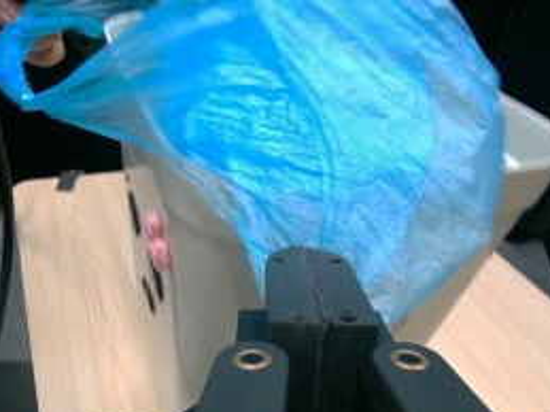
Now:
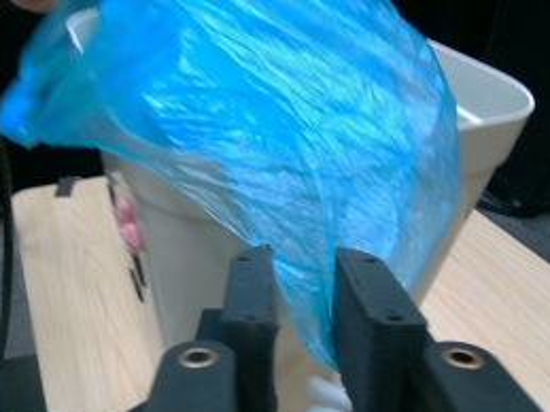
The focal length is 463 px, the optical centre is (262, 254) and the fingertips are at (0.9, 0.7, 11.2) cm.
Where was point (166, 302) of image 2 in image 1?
[188, 320]
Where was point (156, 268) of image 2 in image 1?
[182, 287]
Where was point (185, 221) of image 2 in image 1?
[215, 244]
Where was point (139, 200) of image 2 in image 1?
[171, 217]
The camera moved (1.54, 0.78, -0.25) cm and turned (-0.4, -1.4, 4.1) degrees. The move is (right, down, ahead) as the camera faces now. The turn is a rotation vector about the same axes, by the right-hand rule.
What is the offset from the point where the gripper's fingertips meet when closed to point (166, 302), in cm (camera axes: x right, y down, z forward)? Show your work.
In image 1: (188, 320)
Lens distortion: small
Corrected for the turn = (188, 320) rotated by (0.4, 1.4, -4.1) degrees = (204, 321)
Shift in x = 204 - 166 = 38 px
Pixels from centre = 204 - 262 = -58 px
Depth = (focal length * move right - pixels from centre * move ahead) / shift = (463 * 1.54 - (-58) * (-0.25)) / 38 = (713.02 - 14.5) / 38 = 698.52 / 38 = 18.4 cm
Right of the camera = (x - centre x) * depth / focal length = (166 - 262) * 18.4 / 463 = -3.8 cm
Down from the camera = (y - centre y) * depth / focal length = (302 - 254) * 18.4 / 463 = 1.9 cm
From the fingertips = (right, down, depth) - fingertips = (-3.8, 1.9, 18.4) - (0.9, 0.7, 11.2) = (-4.7, 1.2, 7.2) cm
Between the fingers? no
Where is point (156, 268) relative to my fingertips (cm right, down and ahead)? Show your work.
In image 1: (182, 287)
Lens distortion: small
Corrected for the turn = (182, 287) rotated by (0.4, 1.4, -4.1) degrees = (196, 289)
Shift in x = 196 - 156 = 40 px
Pixels from centre = 196 - 262 = -66 px
Depth = (focal length * move right - pixels from centre * move ahead) / shift = (463 * 1.54 - (-66) * (-0.25)) / 40 = (713.02 - 16.5) / 40 = 696.52 / 40 = 17.4 cm
Right of the camera = (x - centre x) * depth / focal length = (156 - 262) * 17.4 / 463 = -4.0 cm
Down from the camera = (y - centre y) * depth / focal length = (268 - 254) * 17.4 / 463 = 0.5 cm
From the fingertips = (right, down, depth) - fingertips = (-4.0, 0.5, 17.4) - (0.9, 0.7, 11.2) = (-4.9, -0.2, 6.2) cm
Between the fingers? no
